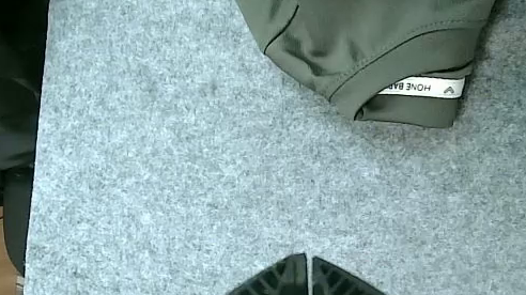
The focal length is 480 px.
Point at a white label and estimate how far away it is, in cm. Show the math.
Location: (416, 86)
Edge pixels: (388, 87), (463, 87)
Span in the image = 463 - 388 = 75 px
True span: about 3.9 cm
Depth = focal length * true span / span in the image = 480 * 3.9 / 75 = 25.0 cm
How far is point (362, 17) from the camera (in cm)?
26.2
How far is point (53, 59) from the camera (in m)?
0.37
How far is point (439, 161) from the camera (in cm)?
27.6
